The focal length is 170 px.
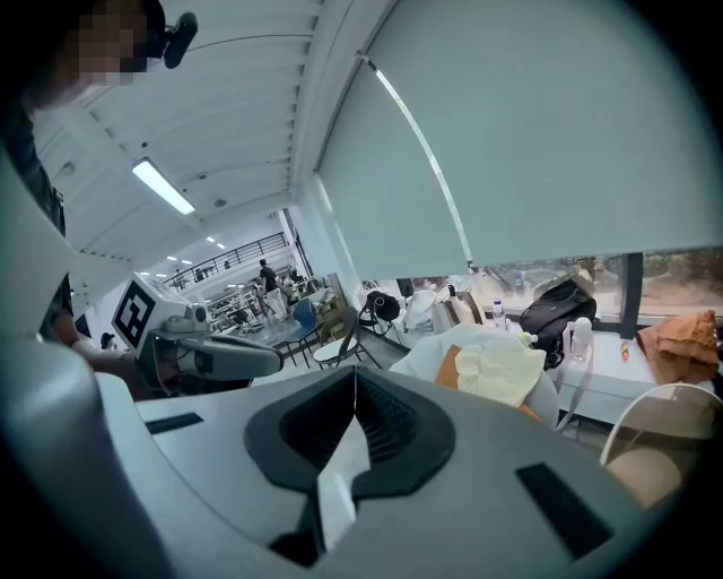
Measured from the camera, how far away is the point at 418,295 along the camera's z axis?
4.321 feet

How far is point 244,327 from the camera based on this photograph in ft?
13.344

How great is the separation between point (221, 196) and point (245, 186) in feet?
1.414

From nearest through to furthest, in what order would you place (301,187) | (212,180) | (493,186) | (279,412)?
(279,412), (493,186), (212,180), (301,187)

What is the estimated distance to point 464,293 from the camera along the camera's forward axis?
1.010 m

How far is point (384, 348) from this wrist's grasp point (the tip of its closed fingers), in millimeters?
1963

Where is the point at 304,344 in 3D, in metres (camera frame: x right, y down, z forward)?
(-0.870, 0.977, 2.607)

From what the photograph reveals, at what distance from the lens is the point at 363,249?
2058 millimetres

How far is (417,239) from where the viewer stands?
4.041 ft

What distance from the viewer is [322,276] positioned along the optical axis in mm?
3661

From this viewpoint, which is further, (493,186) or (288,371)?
(288,371)

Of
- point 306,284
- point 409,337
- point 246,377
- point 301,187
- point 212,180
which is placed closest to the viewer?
point 246,377

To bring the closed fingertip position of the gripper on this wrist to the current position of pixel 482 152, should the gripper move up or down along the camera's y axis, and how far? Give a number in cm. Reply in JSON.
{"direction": "up", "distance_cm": 67.8}

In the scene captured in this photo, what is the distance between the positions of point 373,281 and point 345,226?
834 mm

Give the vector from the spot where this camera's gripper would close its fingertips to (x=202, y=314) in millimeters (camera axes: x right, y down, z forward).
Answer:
(-190, -13, 65)

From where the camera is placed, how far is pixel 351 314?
58.78 inches

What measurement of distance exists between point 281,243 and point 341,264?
288.5cm

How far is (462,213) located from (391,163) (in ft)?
2.181

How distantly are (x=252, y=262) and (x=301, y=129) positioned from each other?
12.123ft

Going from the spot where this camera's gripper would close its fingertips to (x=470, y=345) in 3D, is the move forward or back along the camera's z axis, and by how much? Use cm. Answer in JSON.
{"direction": "forward", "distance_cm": 59.9}

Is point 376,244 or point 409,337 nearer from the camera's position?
point 409,337

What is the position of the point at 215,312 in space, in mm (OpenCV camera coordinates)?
(-3951, 798, 3885)

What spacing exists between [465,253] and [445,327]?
1.529 feet

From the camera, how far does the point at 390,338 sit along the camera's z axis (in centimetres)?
187.6

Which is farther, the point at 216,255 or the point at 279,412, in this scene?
the point at 216,255

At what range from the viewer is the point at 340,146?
1545 millimetres

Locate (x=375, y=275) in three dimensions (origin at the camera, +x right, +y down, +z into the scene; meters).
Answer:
(0.207, -0.102, 2.044)
